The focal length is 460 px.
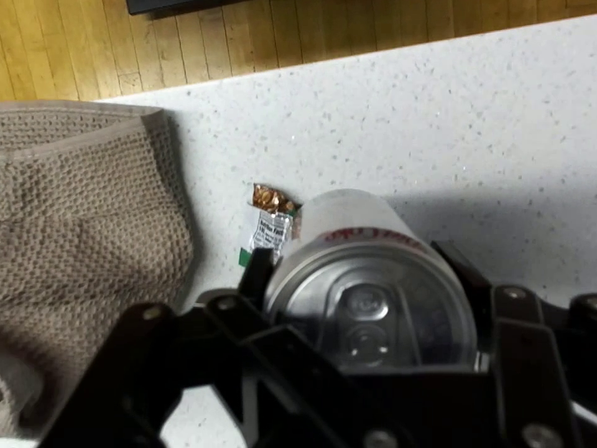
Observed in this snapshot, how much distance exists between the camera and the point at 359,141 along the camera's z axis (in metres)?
0.285

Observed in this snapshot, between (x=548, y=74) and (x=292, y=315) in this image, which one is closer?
(x=292, y=315)

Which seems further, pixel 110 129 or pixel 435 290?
pixel 110 129

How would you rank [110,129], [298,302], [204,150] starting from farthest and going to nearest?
[204,150]
[110,129]
[298,302]

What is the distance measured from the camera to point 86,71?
1173 millimetres

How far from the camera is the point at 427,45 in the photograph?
27.4cm

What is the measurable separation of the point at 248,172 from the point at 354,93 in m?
0.081

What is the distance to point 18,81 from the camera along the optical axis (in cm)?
118.3

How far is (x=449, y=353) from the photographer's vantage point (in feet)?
0.412

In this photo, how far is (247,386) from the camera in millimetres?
101

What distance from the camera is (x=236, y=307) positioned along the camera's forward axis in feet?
0.393

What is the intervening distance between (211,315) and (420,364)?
0.058 meters

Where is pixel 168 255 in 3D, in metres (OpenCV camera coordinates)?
(-0.080, 0.019, 0.274)

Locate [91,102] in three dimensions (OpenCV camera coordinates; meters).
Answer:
(-0.132, -0.077, 0.283)

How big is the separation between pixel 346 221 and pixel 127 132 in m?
0.178

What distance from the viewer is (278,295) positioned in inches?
4.79

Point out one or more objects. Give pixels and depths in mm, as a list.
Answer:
- silver Coke can (365, 283): 121 mm

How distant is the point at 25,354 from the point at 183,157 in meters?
0.150
